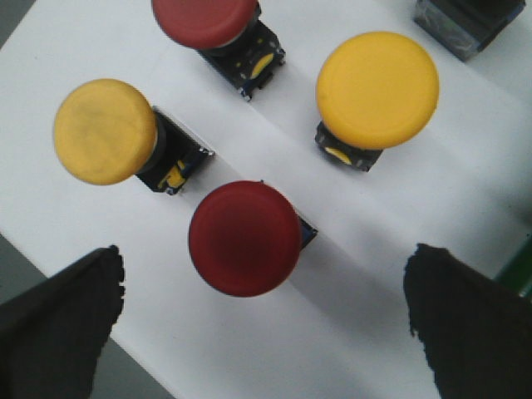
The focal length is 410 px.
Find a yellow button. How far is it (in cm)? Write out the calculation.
Pixel: (377, 87)
Edge pixels: (319, 109), (435, 70)
Span in the image = sqrt((435 - 319)^2 + (109 - 70)^2) = 122 px
True span ≈ 3.8 cm
Depth = focal length * true span / span in the image = 410 * 3.8 / 122 = 12.8 cm
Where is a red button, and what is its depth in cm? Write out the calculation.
Pixel: (244, 233)
Edge pixels: (245, 181), (245, 296)
Span in the image = 296 - 181 = 115 px
True span ≈ 3.7 cm
Depth = focal length * true span / span in the image = 410 * 3.7 / 115 = 13.2 cm
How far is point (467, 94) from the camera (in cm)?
19.8
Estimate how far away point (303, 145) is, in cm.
20.8
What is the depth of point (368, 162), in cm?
16.5
